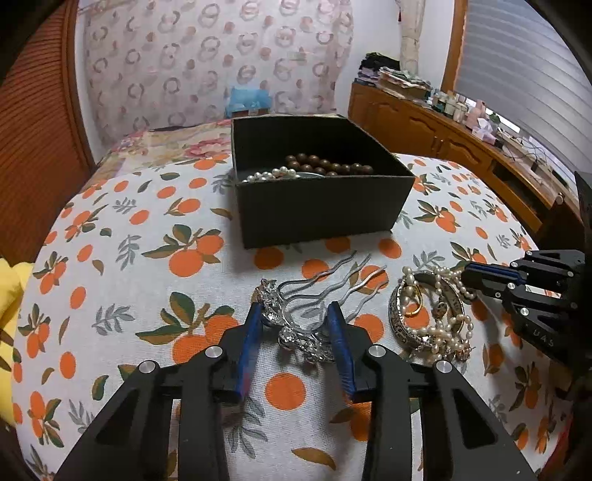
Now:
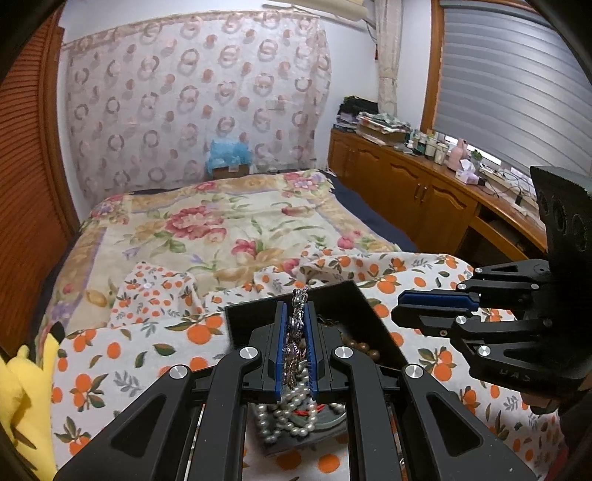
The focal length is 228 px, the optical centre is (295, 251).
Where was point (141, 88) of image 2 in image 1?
[162, 40]
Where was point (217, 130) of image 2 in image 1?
[238, 78]
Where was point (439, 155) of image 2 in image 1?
[457, 114]
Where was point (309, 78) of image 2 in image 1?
[330, 32]
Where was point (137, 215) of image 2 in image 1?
[156, 148]
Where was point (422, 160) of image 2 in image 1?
[440, 115]
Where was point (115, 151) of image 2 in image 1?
[135, 98]
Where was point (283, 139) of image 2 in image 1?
[304, 88]
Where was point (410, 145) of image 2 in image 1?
[429, 102]
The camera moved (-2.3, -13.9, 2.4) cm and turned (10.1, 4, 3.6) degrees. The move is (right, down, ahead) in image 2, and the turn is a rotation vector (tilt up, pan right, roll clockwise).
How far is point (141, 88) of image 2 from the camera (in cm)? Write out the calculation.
Same point in image 1: (162, 40)
Lens distortion: too large to triangulate
Depth by eye ≈ 108.0 cm
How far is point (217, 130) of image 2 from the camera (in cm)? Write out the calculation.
Same point in image 1: (238, 78)
Lens distortion: too large to triangulate
Depth by eye ≈ 160.2 cm
